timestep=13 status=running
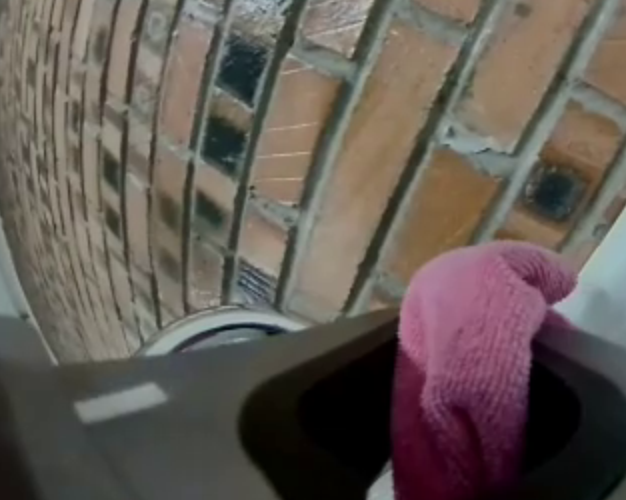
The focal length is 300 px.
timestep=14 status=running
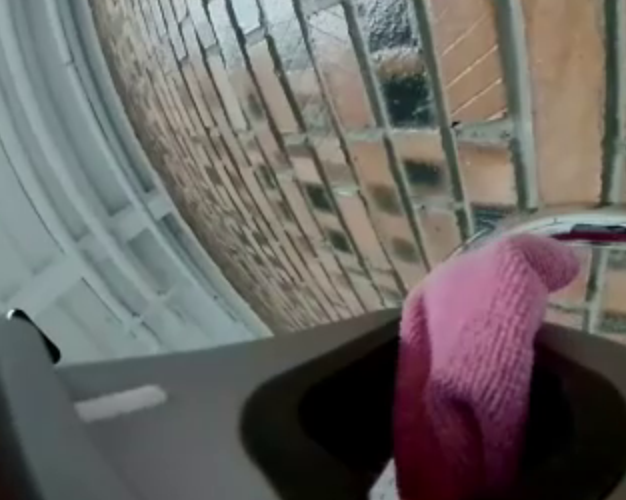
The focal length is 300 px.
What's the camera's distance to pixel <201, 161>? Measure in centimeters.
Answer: approx. 70.1 cm
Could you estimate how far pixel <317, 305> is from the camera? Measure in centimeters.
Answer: approx. 78.2 cm
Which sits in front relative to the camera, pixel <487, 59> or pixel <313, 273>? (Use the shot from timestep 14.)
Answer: pixel <487, 59>
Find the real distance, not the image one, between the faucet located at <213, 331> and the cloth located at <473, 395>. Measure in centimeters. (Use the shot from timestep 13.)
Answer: approx. 14.9 cm
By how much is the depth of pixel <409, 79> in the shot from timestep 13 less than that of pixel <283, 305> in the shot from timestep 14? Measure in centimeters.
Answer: 91.3 cm
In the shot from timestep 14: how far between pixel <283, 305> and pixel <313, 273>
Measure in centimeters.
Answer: approx. 46.8 cm
